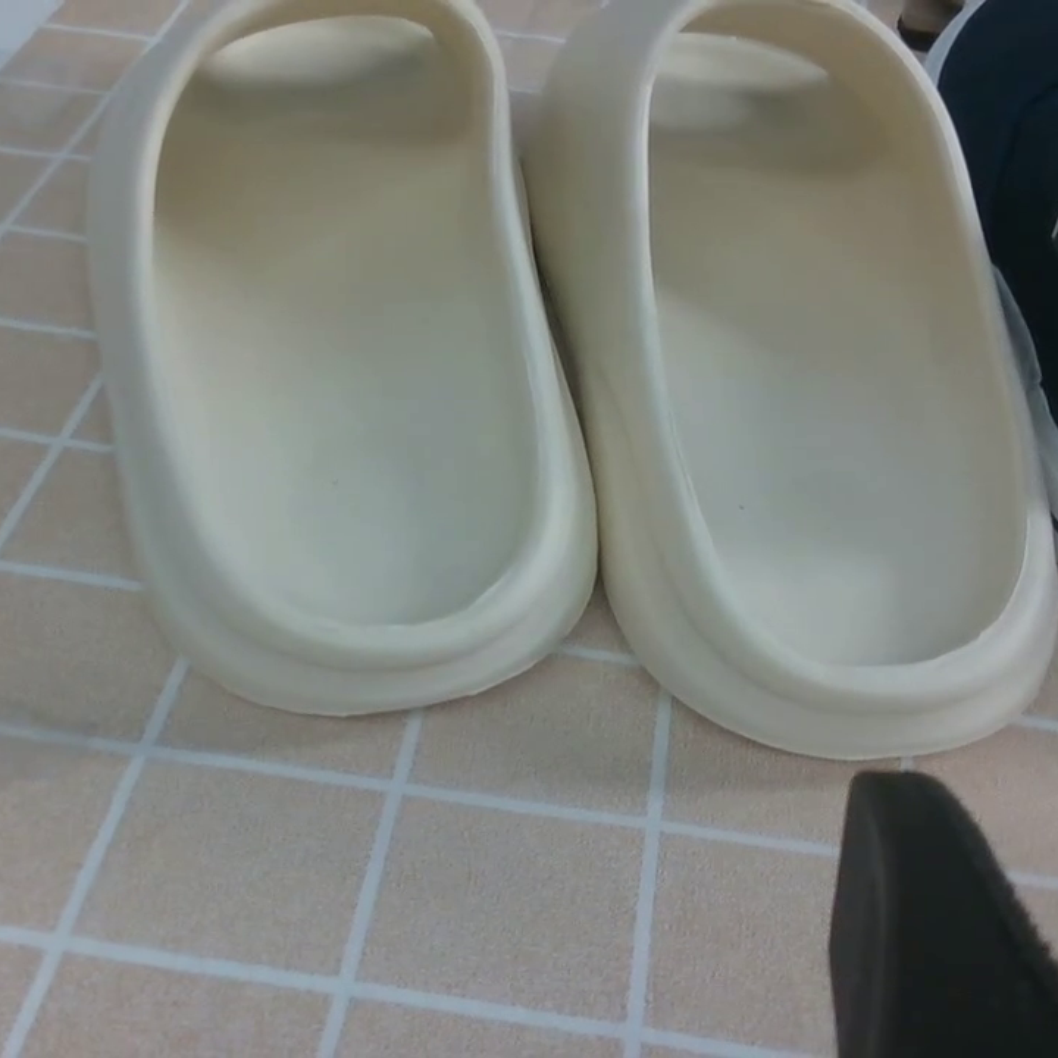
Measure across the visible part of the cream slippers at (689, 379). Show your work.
Physical size ≈ 21.4 cm
Edges: (106, 379), (1016, 379)
Size in pixels = 1016 − 106 = 910 px
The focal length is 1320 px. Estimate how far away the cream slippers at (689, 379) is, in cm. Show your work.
Distance = focal length × physical size ÷ size in pixels = 1320 × 21.4 ÷ 910 = 31.0 cm
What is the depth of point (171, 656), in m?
0.290
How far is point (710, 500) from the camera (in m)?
0.321
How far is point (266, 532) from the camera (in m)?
0.299
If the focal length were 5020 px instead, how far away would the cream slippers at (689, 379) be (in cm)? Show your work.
Distance = focal length × physical size ÷ size in pixels = 5020 × 21.4 ÷ 910 = 118.1 cm
